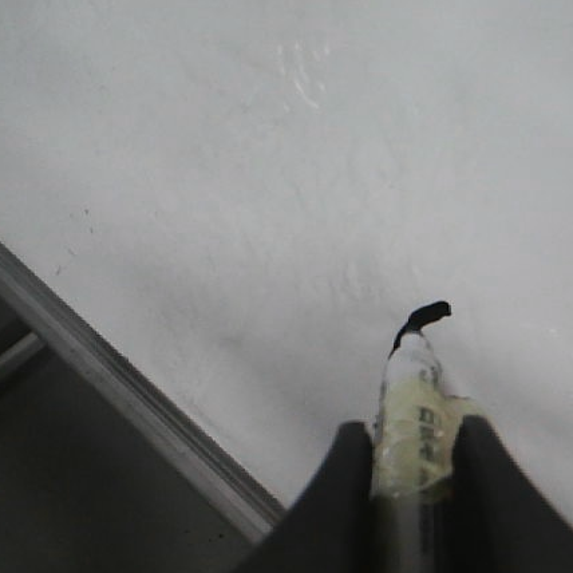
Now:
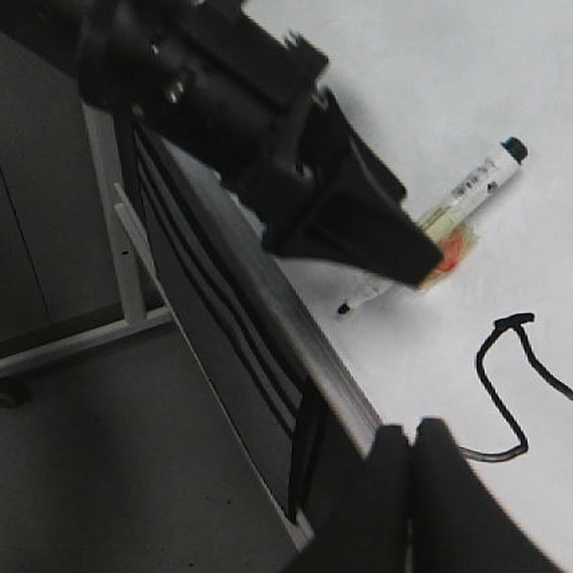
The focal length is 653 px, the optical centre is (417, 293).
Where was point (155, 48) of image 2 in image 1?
moved
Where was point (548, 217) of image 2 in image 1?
[416, 124]
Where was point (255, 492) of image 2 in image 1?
hidden
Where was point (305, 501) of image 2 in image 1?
hidden
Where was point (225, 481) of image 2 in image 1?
hidden
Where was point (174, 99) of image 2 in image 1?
moved
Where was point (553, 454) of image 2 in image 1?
hidden
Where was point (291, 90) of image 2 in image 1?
moved
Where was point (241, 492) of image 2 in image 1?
hidden
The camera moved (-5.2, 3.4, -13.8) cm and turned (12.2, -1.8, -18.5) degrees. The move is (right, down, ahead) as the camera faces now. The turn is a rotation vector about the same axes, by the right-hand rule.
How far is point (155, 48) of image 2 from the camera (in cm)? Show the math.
Match in image 1: it moved, so can't triangulate
Estimated depth ≈ 23.6 cm
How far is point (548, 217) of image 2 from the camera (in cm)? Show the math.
Match in image 1: (416, 124)
Lens distortion: small
Corrected for the turn = (416, 124) rotated by (-12.2, 1.8, 18.5) degrees = (466, 276)
Parallax in x = 466 - 548 = -82 px
Pixels from centre = 466 - 417 = 49 px
Depth = (focal length · move right - pixels from centre · move ahead) / parallax = (653 · (-5.2) - 49 · (-13.8)) / (-82) = (-3395.6 - (-676.2)) / (-82) = -2719.4 / (-82) = 33.2 cm
